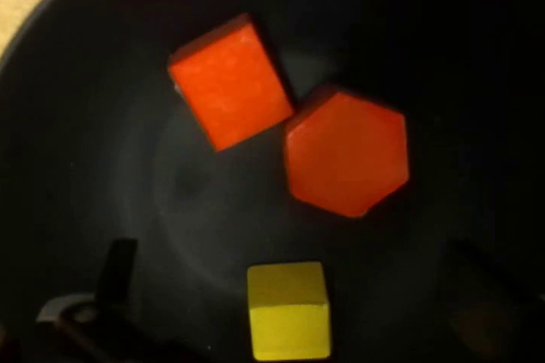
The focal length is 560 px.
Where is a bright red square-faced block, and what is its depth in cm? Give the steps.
Location: (232, 86)
Edge pixels: (204, 35), (254, 134)
Apparent size = sqrt((254 - 204)^2 + (134 - 35)^2) = 111 px
True size ≈ 3.4 cm
Distance = focal length * true size / apparent size = 560 * 3.4 / 111 = 17.2 cm
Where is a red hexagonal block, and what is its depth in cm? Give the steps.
Location: (348, 155)
Edge pixels: (285, 134), (408, 175)
Apparent size = sqrt((408 - 285)^2 + (175 - 134)^2) = 130 px
True size ≈ 4.0 cm
Distance = focal length * true size / apparent size = 560 * 4.0 / 130 = 17.2 cm
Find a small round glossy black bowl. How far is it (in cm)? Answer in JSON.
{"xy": [54, 158], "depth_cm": 16.3}
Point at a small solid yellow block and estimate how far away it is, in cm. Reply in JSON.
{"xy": [289, 314], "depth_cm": 19.1}
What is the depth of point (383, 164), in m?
0.171
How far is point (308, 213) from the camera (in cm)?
20.1
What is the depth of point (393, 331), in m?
0.197
